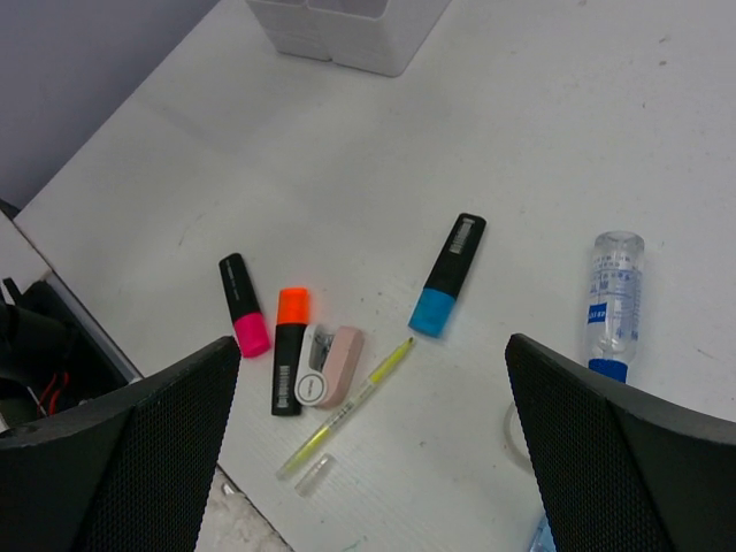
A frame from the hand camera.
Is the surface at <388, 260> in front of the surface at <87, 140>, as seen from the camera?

Yes.

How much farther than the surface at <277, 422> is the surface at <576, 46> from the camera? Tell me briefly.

Roughly 2.3 inches farther from the camera.

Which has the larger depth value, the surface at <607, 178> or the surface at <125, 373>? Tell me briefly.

The surface at <125, 373>, I'd say.

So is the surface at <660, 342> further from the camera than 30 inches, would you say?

No.

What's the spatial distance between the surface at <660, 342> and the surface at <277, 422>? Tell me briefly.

Around 11.2 inches, point to point.

